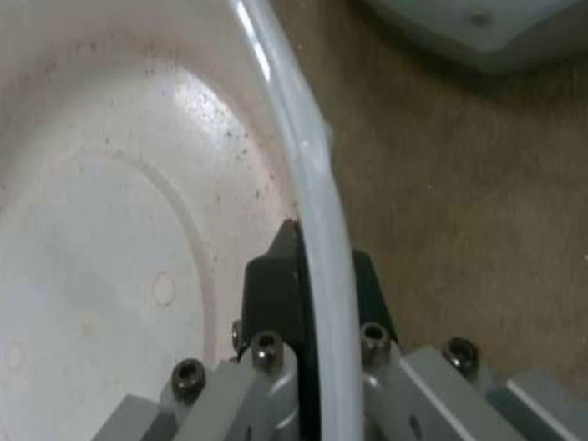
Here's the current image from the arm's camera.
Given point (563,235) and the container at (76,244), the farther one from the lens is point (563,235).
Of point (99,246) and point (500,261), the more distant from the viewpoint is point (500,261).
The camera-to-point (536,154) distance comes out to 0.611 m.
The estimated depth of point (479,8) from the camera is 0.470 m.
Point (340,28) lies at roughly 0.696 m from the camera.
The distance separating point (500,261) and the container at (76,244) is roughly 0.596 m.
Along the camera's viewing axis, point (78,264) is 0.189 m out.
